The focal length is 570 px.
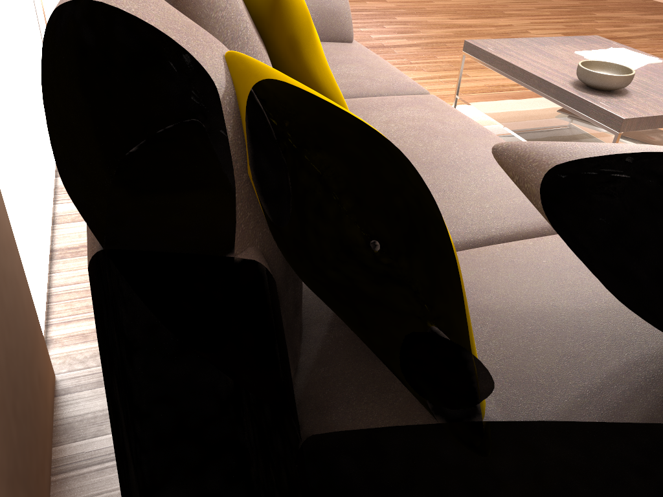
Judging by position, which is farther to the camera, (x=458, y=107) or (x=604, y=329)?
(x=458, y=107)

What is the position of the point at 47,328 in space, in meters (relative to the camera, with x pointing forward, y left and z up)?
(1.80, 0.89, -0.25)

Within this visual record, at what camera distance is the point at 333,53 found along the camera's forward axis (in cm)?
252

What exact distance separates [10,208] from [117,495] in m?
0.83

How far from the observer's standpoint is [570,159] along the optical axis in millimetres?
870

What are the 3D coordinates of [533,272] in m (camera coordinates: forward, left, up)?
(1.20, -0.42, -0.05)

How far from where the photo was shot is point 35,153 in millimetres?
2197

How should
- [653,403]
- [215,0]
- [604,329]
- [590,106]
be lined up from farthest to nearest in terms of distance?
[590,106], [215,0], [604,329], [653,403]

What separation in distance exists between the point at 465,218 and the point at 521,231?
0.45ft

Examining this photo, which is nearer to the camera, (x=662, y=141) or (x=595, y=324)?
(x=595, y=324)

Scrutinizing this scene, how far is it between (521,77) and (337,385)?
81.9 inches

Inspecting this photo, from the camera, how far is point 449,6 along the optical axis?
6.60m

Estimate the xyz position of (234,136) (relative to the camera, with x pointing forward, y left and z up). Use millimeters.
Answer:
(885, 149, 172)

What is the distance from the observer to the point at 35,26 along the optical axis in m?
2.83

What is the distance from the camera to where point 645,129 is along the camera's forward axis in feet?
7.03

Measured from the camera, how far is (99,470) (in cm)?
140

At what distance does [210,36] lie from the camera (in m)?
1.05

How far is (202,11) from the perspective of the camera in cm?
129

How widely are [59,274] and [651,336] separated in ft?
6.03

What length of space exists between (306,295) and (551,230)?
0.67 metres

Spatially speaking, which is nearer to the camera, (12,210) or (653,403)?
(653,403)

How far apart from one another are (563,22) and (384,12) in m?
1.94

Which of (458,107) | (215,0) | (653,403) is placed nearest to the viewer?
(653,403)
